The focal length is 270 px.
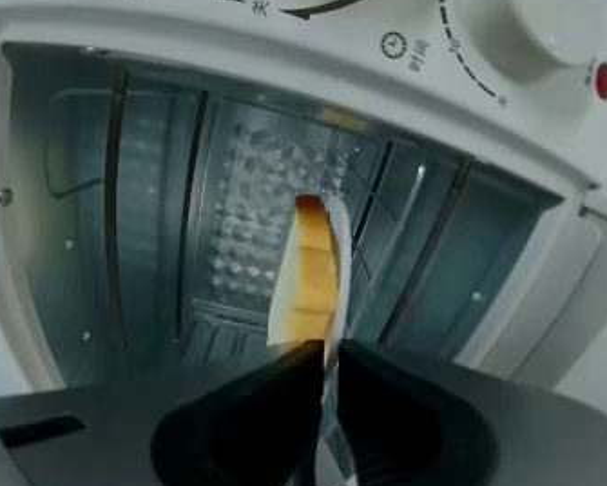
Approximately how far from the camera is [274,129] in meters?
0.285

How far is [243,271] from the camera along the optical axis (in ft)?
1.235

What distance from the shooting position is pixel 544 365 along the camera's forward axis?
106mm

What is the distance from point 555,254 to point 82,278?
0.238 meters

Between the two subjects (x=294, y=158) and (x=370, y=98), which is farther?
(x=294, y=158)

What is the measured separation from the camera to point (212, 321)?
0.383 m

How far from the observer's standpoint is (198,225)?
0.331 meters

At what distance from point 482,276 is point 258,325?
340mm

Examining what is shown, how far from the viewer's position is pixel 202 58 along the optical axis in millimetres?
56

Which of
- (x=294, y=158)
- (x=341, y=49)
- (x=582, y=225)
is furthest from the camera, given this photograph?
(x=294, y=158)

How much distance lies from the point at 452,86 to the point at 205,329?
0.391 meters

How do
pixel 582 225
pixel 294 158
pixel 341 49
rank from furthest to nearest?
pixel 294 158, pixel 582 225, pixel 341 49

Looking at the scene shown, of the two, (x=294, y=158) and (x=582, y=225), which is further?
(x=294, y=158)

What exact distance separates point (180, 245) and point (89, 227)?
0.559 feet

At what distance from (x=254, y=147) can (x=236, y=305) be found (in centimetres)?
23.1

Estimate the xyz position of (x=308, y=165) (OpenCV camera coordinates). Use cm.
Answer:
(0.6, -9.0, 31.1)

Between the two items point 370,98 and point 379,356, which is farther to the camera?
point 379,356

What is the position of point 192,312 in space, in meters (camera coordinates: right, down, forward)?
(-0.153, 0.099, 0.373)

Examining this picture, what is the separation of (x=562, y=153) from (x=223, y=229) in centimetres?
33.3

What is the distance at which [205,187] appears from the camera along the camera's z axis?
309 millimetres

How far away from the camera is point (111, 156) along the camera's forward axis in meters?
0.122

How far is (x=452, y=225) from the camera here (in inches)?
5.48

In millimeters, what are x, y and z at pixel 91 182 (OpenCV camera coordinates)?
(-111, -28, 123)
